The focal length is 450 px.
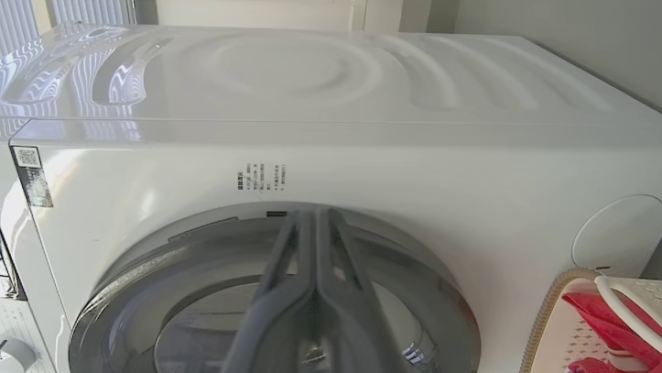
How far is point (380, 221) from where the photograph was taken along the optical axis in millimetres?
438

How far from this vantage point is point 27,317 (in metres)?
0.49

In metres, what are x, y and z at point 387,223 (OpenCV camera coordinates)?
(0.054, 0.035, 0.442)

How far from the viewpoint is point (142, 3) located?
1.02 meters

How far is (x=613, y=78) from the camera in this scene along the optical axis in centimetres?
56.6

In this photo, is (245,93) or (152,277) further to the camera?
(245,93)

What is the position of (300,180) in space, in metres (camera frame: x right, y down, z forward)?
(-0.027, -0.006, 0.406)

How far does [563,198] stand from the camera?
0.45 m

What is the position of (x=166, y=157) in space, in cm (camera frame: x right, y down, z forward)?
(-14.5, -2.6, 38.5)

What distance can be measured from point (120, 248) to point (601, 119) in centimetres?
50.9

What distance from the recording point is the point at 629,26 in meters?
0.54

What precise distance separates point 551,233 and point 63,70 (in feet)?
1.92

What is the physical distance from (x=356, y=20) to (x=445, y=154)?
2.420 feet

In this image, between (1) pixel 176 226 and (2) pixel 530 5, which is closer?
(1) pixel 176 226

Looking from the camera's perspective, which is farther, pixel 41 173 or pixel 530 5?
pixel 530 5

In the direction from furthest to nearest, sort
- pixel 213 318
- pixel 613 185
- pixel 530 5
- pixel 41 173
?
pixel 530 5 → pixel 213 318 → pixel 613 185 → pixel 41 173

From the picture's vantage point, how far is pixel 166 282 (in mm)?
425

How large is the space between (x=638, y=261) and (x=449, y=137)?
0.27 metres

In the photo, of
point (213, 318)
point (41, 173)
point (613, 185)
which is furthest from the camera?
point (213, 318)

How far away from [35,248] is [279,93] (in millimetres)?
298

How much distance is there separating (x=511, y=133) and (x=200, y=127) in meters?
0.30

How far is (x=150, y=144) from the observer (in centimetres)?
38.7

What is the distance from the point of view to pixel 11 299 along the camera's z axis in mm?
476
